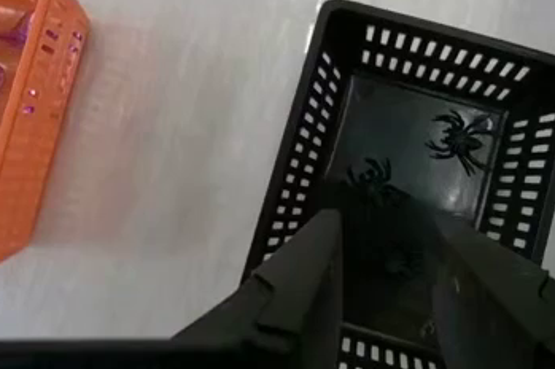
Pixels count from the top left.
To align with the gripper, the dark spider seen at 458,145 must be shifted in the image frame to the left.
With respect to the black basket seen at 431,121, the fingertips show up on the left side of the frame.
